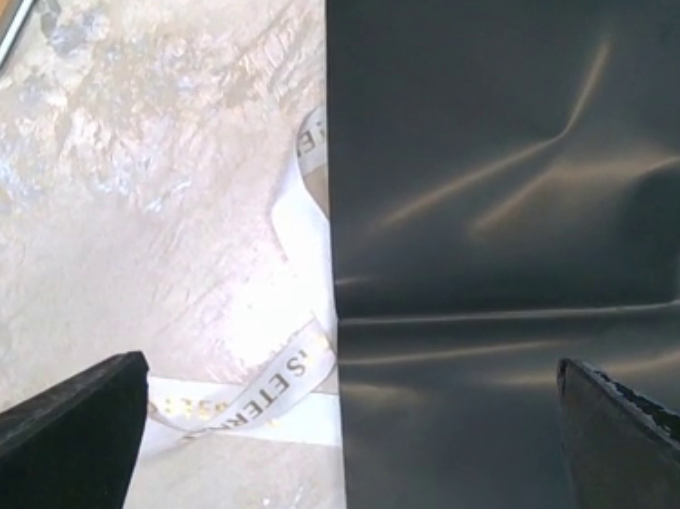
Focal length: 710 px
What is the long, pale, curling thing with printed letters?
A ribbon
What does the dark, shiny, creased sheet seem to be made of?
Plastic
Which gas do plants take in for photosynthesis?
Carbon dioxide
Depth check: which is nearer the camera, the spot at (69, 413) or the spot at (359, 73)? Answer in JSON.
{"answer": "spot at (69, 413)"}
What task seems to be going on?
A gripper seems to be about to handle a printed ribbon or the dark sheet beside it.
